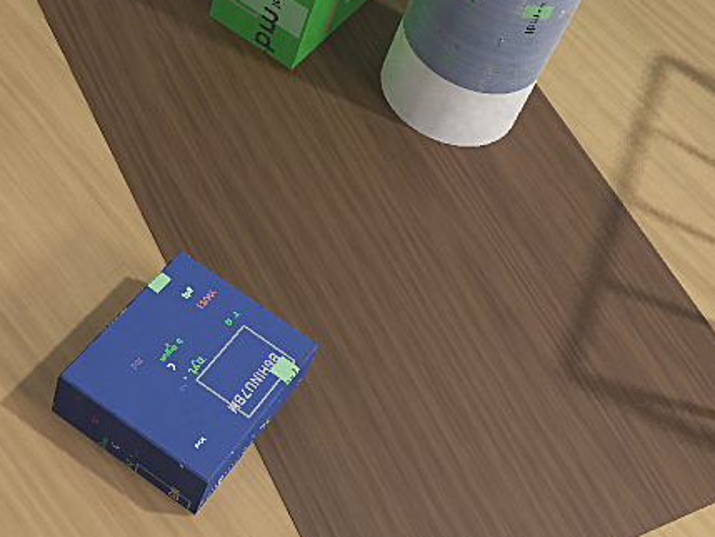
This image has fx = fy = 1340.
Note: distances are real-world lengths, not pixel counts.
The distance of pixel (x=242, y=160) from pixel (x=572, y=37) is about 9.2 inches.
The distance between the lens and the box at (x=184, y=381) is 20.8 inches.
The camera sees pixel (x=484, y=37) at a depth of 24.7 inches.
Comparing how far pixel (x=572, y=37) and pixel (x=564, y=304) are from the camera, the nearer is pixel (x=564, y=304).
